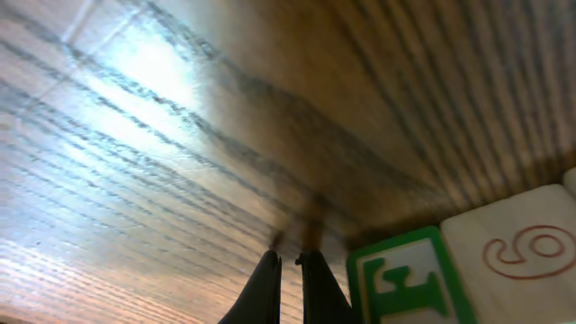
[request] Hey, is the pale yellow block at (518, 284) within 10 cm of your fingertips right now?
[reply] yes
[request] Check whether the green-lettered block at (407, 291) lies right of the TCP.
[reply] yes
